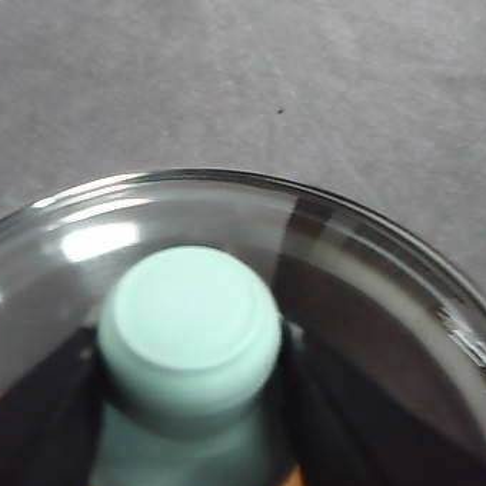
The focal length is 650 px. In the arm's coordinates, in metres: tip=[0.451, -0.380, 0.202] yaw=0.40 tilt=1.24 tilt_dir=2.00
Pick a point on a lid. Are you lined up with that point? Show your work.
Lid: pixel (346, 275)
Spot straight below the gripper: (198, 339)
Offset right in the picture ≈ 0.040 m
Offset up in the picture ≈ 0.047 m
Picture right, in the arm's axes = (cos(yaw), sin(yaw)) = (cos(0.40), sin(0.40)) = (0.921, 0.389)
Picture up, in the arm's axes = (-sin(yaw), cos(yaw)) = (-0.389, 0.921)
Move = offset right × picture right + offset up × picture up = 0.040 × (0.921, 0.389) + 0.047 × (-0.389, 0.921) = (0.019, 0.059) m
Target = tip + move = (0.451, -0.380) + (0.019, 0.059) = (0.470, -0.321) m
Length of the move = √(0.019² + 0.059²) = 0.062 m
Lined up (within 0.02 m)? 0.062 ≥ 0.02, so no
